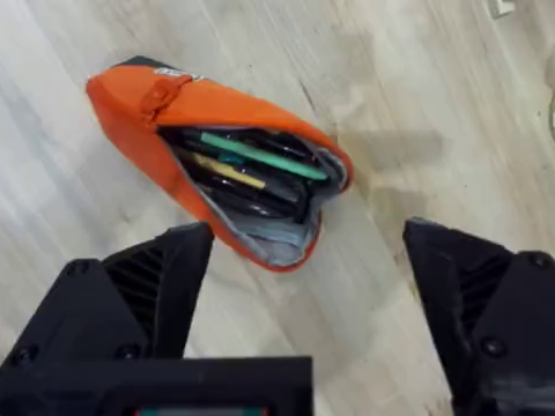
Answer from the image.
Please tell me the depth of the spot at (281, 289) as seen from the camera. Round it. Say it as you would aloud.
Forty-three centimetres.
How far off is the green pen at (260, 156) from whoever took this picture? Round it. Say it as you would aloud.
Thirty-seven centimetres.
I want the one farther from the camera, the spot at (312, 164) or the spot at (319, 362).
The spot at (319, 362).
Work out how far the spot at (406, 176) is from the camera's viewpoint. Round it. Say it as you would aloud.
Forty-one centimetres.
